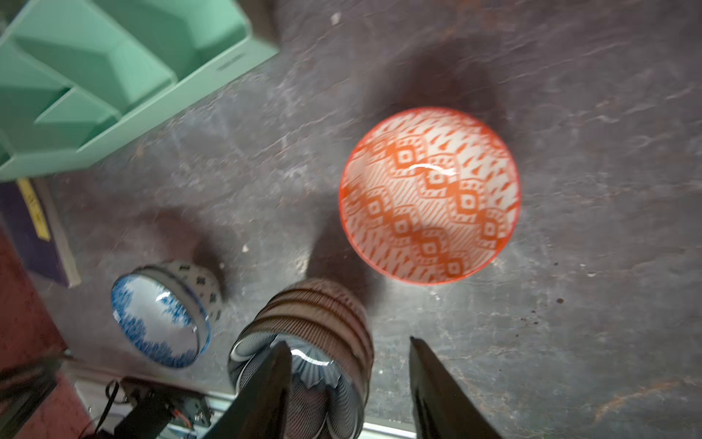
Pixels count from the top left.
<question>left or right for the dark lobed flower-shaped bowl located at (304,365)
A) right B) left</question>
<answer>B</answer>
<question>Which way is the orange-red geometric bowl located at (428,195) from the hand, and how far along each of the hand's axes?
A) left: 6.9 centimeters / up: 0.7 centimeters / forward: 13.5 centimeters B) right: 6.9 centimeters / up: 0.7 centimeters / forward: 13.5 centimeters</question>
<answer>B</answer>
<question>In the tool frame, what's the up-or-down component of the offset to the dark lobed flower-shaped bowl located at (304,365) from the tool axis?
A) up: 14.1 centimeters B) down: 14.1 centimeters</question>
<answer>B</answer>
